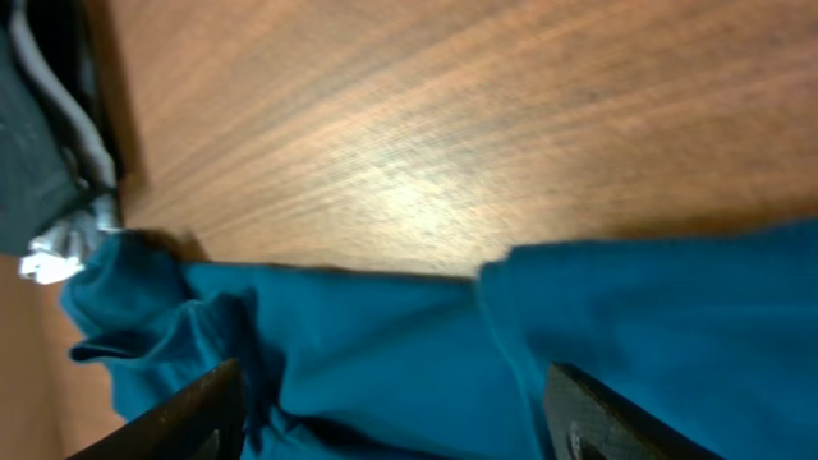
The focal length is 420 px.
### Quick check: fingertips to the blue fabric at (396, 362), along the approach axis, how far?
6.8 centimeters.

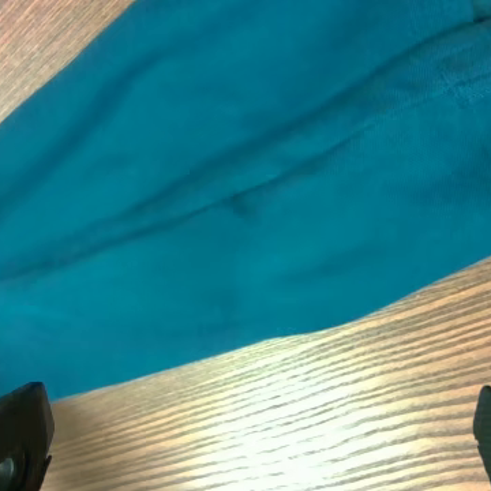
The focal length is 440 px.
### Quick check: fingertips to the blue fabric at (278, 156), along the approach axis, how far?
15.5 centimeters.

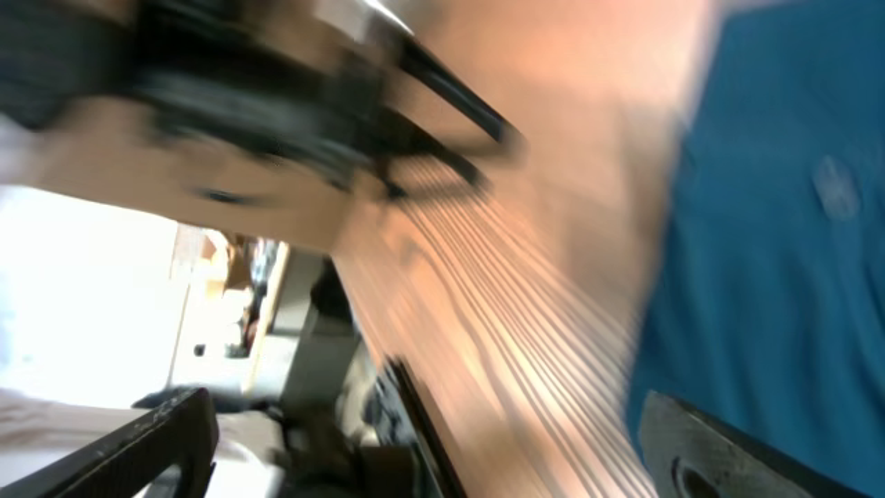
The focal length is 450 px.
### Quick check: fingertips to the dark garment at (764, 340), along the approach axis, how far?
11.2 centimeters.

